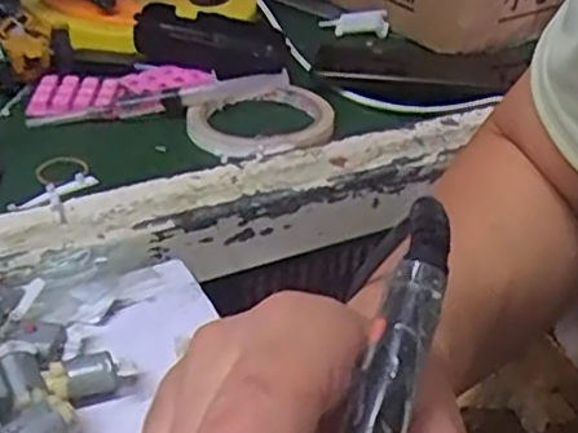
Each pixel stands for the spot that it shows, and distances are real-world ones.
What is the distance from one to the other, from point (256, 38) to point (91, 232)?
27.5 centimetres

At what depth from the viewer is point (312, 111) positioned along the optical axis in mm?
574

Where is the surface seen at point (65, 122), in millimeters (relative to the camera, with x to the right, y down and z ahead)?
(-147, -62, 533)

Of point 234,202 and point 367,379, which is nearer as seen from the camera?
point 367,379

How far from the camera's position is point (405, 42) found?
681 millimetres

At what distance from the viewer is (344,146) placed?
0.503m

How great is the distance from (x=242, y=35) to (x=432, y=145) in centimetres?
20.1

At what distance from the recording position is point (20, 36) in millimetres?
585

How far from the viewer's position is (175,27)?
60.9 centimetres

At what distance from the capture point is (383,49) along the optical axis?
0.677 meters

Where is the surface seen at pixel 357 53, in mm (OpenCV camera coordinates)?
(57, -135, 666)

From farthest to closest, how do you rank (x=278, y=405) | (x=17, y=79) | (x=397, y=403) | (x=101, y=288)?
(x=17, y=79) > (x=101, y=288) > (x=397, y=403) > (x=278, y=405)

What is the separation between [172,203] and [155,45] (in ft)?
0.622

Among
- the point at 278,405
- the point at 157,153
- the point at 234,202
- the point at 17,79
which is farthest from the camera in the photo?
the point at 17,79

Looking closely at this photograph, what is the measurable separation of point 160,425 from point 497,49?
1.820 feet

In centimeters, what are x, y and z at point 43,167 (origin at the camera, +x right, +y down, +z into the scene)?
(-14.5, -2.9, 48.1)

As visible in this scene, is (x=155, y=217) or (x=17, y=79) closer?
(x=155, y=217)

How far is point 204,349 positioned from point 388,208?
0.314 m

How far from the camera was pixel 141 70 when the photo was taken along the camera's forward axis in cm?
58.9

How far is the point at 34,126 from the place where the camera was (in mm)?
527

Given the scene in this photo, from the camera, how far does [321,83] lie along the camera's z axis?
59.0cm

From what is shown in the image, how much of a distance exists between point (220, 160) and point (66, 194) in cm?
9.5

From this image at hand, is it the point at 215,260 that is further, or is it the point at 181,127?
the point at 181,127
